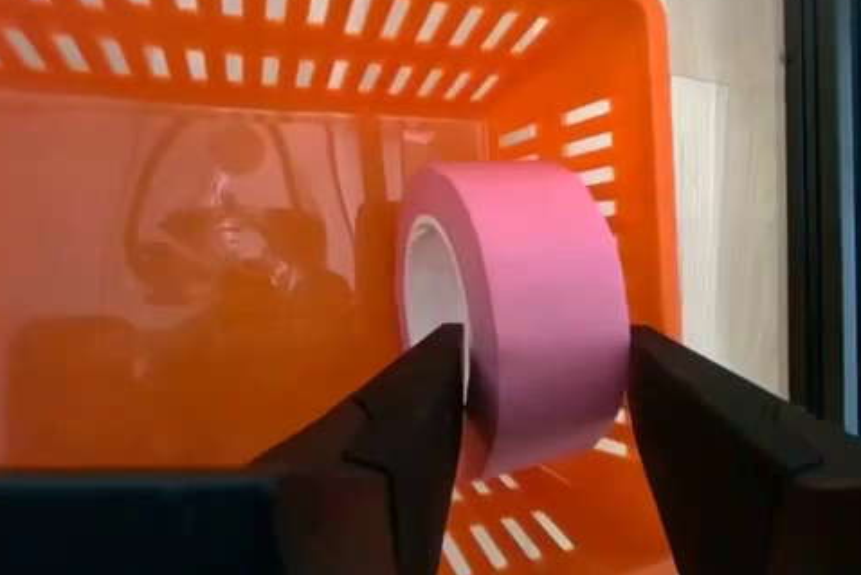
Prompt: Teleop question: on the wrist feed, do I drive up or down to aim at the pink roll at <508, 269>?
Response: up

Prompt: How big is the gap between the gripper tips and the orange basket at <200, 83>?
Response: 0.09 m

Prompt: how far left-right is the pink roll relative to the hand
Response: left 0.01 m

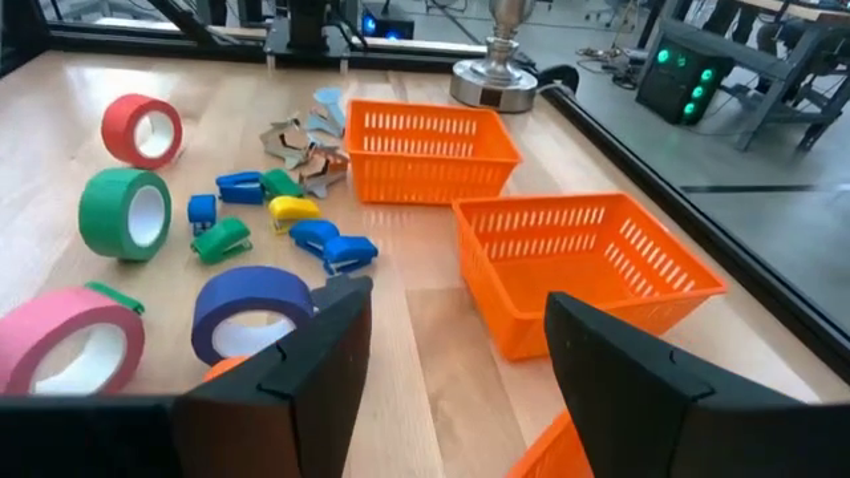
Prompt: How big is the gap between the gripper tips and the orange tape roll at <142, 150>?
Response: 0.39 m

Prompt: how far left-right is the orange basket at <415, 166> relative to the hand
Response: left 0.02 m

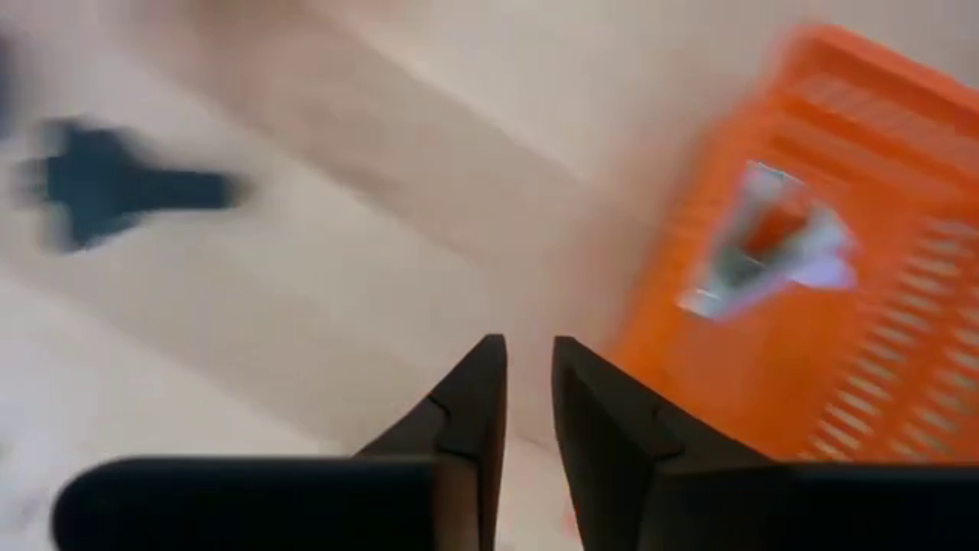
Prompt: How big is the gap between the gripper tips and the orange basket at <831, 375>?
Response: 0.15 m

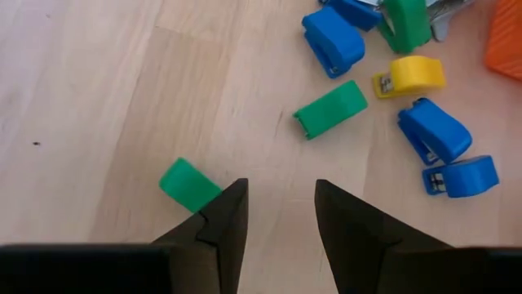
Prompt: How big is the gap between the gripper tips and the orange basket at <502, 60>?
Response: 0.17 m

